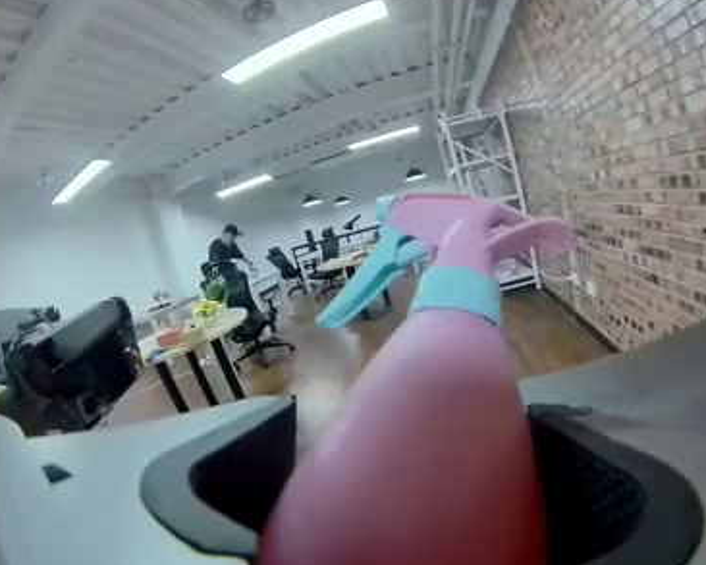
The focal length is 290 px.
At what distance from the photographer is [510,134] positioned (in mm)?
2355

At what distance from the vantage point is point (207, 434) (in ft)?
0.25

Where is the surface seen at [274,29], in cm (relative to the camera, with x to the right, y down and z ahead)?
(-79.0, -219.9, 204.4)

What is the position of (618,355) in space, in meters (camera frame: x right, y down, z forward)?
(0.552, 0.171, 0.452)

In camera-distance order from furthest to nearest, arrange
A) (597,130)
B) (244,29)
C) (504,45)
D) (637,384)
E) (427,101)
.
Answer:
(427,101), (244,29), (504,45), (597,130), (637,384)

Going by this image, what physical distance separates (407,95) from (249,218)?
3.37 meters

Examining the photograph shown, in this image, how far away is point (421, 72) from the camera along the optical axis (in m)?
3.30

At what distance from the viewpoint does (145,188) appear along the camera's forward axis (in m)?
4.49

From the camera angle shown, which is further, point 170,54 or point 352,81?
point 352,81

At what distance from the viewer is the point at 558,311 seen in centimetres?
205.4

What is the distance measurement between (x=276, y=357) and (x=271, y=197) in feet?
9.84

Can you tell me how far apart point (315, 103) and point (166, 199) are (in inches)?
124.95

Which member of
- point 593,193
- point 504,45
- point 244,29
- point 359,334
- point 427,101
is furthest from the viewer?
point 427,101

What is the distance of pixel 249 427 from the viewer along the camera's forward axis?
0.278 ft

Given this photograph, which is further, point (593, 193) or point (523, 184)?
point (523, 184)

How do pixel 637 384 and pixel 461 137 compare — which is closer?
pixel 637 384

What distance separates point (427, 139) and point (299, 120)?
2.03 metres

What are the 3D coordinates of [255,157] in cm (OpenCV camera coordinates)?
(-171.4, -209.6, 466.5)

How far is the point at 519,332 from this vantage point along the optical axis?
2018mm

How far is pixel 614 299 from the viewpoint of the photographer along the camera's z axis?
1.24 metres

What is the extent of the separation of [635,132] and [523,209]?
1.87 meters

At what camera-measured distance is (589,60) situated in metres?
0.83

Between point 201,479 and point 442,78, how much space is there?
3.89 meters
